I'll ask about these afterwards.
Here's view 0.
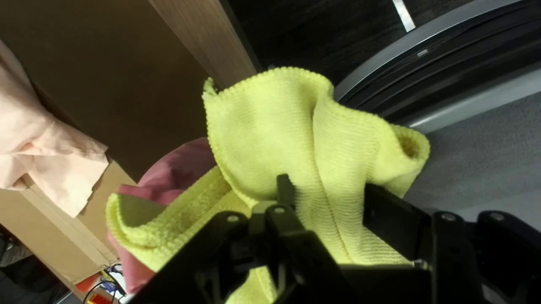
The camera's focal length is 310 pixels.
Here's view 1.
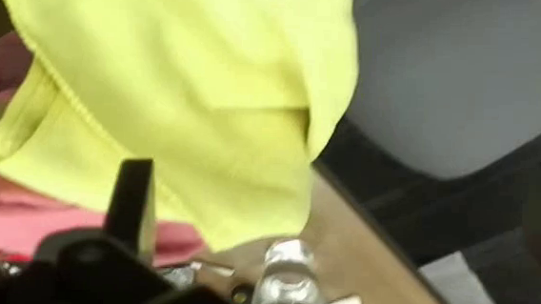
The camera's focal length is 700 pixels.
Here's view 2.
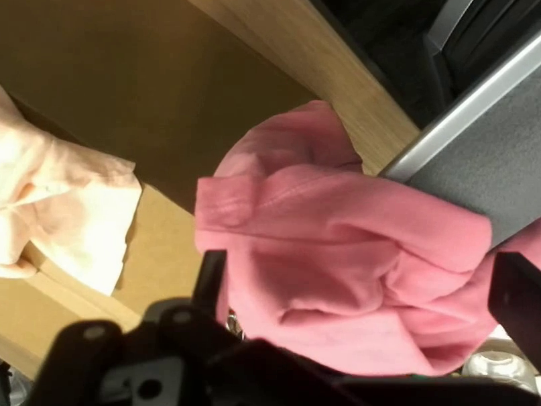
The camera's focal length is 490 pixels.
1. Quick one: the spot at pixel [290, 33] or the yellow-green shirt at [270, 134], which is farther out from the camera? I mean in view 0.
The spot at pixel [290, 33]
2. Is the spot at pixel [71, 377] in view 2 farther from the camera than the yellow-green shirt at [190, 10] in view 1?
No
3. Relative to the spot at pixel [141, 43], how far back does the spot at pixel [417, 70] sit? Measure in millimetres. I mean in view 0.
Roughly 121 mm
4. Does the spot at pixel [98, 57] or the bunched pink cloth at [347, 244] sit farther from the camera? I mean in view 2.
The spot at pixel [98, 57]
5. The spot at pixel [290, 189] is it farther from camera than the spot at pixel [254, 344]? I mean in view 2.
Yes
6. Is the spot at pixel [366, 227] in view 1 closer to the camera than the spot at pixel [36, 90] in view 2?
No
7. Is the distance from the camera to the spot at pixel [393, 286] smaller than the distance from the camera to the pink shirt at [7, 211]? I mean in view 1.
No
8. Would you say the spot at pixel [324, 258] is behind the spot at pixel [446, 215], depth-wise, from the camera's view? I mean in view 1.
No
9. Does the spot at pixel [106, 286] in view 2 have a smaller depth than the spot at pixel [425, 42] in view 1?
Yes
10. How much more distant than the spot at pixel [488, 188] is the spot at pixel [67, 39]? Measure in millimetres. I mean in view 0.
Roughly 214 mm
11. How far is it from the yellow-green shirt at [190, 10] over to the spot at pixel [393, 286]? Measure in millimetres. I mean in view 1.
Roughly 726 mm
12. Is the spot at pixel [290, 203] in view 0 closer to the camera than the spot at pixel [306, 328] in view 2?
Yes
